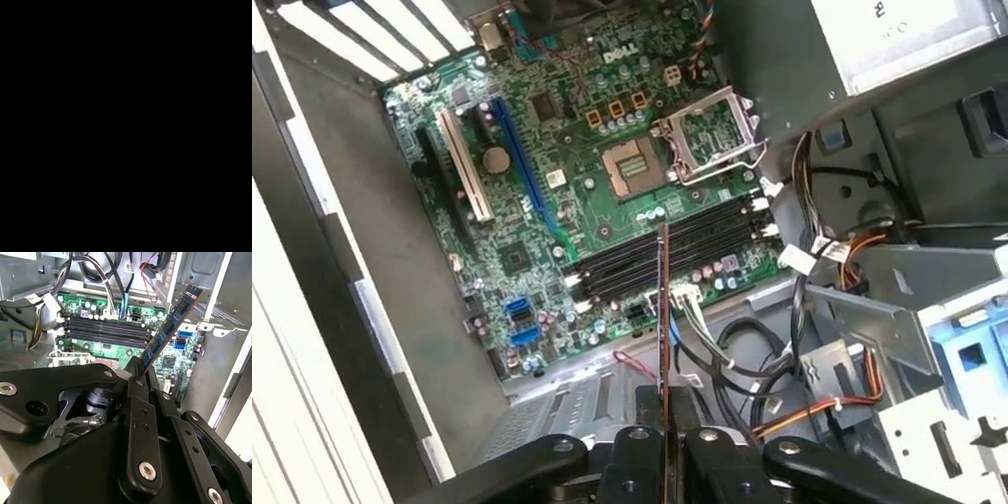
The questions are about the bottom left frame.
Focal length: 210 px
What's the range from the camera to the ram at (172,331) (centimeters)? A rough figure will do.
13 centimeters
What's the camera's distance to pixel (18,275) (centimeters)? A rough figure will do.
21 centimeters
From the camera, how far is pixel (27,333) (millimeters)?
360 millimeters
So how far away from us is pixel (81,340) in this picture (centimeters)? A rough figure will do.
35 centimeters
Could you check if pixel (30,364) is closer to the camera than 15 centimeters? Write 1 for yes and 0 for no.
0
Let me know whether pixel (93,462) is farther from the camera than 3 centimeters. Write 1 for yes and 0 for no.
1
